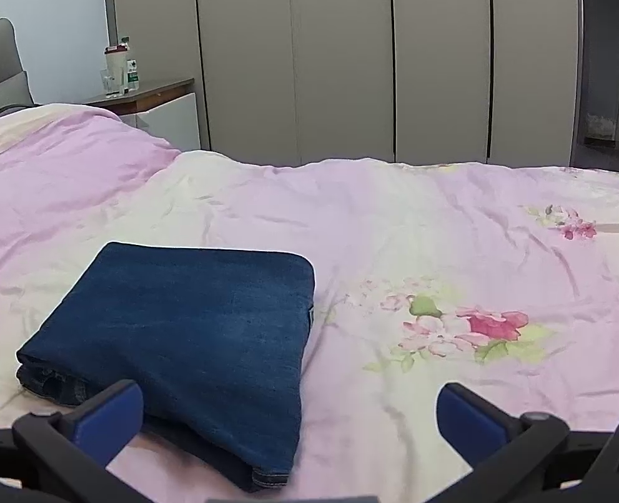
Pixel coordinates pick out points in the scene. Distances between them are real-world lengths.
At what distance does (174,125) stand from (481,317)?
1606 mm

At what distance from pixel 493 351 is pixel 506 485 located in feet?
1.321

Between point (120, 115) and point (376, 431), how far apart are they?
1.490 meters

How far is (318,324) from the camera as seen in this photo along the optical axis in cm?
49.2

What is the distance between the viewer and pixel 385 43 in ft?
6.090

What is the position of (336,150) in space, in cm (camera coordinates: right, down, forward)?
(12.6, -45.9, 210.0)

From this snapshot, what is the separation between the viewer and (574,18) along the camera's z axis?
1.651 metres

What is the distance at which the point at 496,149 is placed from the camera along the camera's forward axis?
1.977 meters

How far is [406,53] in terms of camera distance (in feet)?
6.111

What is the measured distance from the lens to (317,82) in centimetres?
197.6

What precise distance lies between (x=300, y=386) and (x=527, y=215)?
532 millimetres

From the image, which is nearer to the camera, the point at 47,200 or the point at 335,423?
the point at 335,423

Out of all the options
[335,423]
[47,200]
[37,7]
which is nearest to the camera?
[335,423]

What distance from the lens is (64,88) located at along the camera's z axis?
165.9cm

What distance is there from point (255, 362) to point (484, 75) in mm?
1882

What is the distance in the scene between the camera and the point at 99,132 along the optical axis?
3.418 ft

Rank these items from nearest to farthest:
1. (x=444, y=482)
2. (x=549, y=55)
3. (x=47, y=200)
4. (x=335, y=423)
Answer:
(x=444, y=482)
(x=335, y=423)
(x=47, y=200)
(x=549, y=55)

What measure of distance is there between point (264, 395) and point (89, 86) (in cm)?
195.9

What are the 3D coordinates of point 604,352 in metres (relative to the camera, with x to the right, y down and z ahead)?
(0.312, 0.101, 0.414)

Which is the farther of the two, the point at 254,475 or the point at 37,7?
the point at 37,7

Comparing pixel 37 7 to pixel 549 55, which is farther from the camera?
pixel 549 55

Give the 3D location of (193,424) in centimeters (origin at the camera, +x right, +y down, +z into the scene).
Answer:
(-8.6, 12.9, 32.6)

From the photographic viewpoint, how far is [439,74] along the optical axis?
74.05 inches
